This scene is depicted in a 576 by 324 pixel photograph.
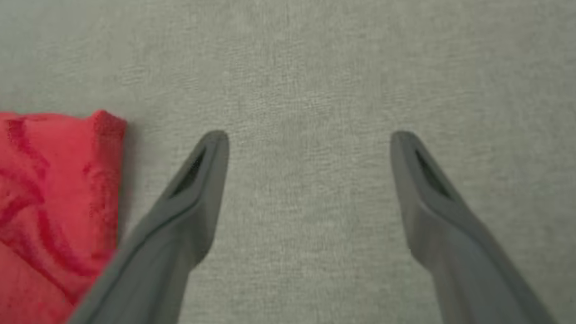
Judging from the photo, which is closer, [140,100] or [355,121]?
[355,121]

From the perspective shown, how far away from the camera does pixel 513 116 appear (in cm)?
18.8

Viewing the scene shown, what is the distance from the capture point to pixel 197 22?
27.6 cm

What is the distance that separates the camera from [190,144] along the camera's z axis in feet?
0.788

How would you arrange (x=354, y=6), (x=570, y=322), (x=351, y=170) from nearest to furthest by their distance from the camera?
(x=570, y=322), (x=351, y=170), (x=354, y=6)

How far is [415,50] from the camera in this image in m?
0.215

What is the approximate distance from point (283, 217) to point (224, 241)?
3.4 cm

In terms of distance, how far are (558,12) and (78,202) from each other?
282mm

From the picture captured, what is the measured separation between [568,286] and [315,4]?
0.648ft

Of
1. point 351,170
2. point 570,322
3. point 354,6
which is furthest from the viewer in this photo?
point 354,6

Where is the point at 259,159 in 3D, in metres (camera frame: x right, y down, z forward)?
(-0.015, -0.002, 0.223)

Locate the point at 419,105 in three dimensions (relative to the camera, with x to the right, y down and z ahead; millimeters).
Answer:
(67, -29, 204)

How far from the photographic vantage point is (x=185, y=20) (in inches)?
11.07

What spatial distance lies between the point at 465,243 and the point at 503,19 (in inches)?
7.01

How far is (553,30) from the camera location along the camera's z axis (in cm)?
19.4

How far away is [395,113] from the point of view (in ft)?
0.678

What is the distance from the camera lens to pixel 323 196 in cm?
20.6

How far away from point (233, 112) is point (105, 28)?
0.497 ft

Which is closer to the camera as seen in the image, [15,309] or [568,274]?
[568,274]

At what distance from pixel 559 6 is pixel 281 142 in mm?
164

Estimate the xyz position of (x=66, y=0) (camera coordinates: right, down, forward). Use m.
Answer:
(-0.197, -0.144, 0.350)

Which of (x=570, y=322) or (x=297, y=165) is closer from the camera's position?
(x=570, y=322)

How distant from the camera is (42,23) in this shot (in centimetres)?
34.7
